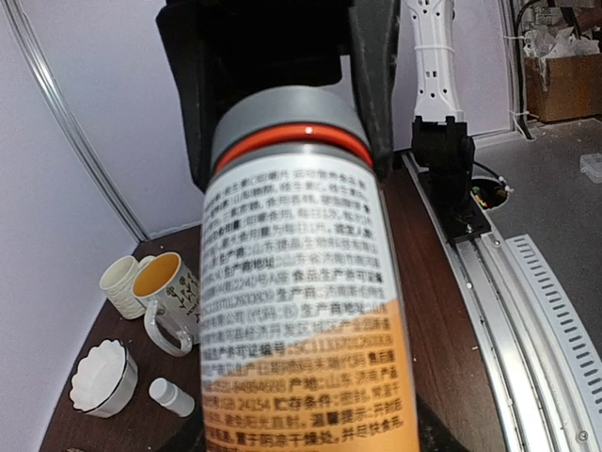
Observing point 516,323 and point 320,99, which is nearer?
point 320,99

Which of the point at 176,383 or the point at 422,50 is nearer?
the point at 422,50

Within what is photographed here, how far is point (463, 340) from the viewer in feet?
1.018

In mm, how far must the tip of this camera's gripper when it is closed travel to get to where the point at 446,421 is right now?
241

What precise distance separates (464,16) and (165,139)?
0.704 meters

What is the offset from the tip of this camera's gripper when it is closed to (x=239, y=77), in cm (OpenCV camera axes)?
(-3.5, -12.8, 4.3)

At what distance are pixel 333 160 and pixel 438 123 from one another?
0.377 m

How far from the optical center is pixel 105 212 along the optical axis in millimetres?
729

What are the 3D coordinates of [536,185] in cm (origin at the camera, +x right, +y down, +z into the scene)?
(38.9, -8.5, 44.3)

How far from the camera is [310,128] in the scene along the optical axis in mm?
74

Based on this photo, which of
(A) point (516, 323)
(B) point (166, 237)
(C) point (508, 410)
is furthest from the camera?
(B) point (166, 237)

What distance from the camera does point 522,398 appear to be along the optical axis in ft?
0.763

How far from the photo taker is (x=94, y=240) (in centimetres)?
67.0

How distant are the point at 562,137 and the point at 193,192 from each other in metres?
0.880

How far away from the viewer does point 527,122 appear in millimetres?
587

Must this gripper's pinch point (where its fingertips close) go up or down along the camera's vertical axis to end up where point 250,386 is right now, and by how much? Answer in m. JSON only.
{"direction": "up", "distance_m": 0.027}

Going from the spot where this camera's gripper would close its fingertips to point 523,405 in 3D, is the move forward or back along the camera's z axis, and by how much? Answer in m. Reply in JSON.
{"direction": "forward", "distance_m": 0.134}

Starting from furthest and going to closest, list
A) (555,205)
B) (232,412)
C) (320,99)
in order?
(555,205)
(320,99)
(232,412)

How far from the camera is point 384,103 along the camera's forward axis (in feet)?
0.288

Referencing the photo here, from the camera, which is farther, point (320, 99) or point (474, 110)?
point (474, 110)

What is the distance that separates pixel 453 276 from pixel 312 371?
1.253 ft

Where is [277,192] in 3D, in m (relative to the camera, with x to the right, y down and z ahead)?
(-0.007, -0.009, 0.065)

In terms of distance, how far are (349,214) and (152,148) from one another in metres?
0.758

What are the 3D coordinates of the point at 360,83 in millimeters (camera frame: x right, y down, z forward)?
(16, -47, 89)

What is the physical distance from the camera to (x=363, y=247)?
0.063 metres

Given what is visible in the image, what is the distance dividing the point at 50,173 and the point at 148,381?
54.3 cm

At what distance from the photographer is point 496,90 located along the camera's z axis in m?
0.554
